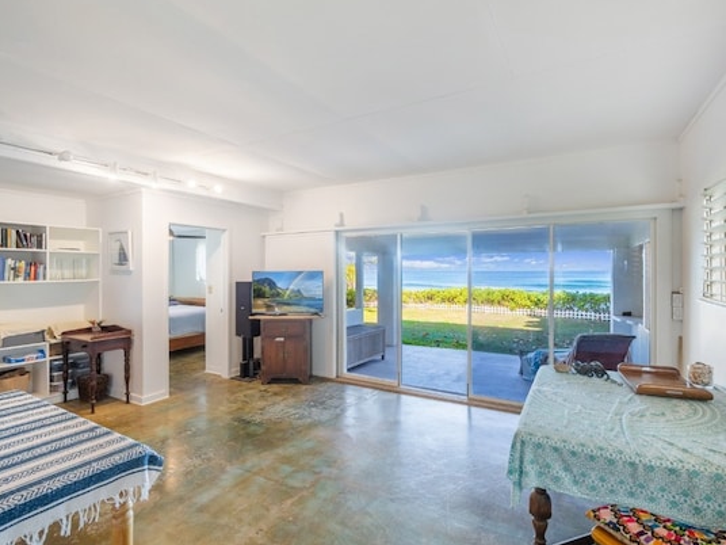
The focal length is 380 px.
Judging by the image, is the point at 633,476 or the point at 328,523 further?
the point at 328,523

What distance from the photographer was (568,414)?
70.6 inches

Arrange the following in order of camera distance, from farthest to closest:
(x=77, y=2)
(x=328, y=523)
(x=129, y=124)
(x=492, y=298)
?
1. (x=492, y=298)
2. (x=129, y=124)
3. (x=328, y=523)
4. (x=77, y=2)

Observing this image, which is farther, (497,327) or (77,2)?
(497,327)

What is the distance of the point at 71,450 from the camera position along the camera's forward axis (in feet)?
5.04

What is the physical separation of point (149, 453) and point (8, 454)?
1.60 feet

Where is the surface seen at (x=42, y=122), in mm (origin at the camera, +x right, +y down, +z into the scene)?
(-2440, -1148, 2984)

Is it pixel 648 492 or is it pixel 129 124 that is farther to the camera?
pixel 129 124

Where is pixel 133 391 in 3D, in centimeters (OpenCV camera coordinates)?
(-260, 134, 447)

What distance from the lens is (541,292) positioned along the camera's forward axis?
410cm

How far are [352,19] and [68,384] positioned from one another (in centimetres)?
499

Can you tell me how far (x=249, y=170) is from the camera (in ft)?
14.6

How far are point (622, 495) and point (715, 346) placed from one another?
5.20ft

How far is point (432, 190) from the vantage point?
4593mm

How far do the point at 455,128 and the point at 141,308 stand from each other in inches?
150

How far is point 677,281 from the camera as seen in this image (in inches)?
129

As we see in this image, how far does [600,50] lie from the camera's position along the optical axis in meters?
1.95

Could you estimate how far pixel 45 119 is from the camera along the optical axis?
115 inches

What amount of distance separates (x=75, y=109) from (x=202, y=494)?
9.17ft

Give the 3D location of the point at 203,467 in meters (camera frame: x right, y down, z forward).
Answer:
(-1.20, 1.47, 2.97)

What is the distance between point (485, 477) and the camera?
2725 millimetres

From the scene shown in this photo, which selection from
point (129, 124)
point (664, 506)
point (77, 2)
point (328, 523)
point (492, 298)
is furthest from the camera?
point (492, 298)

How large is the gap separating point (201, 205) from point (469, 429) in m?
4.08
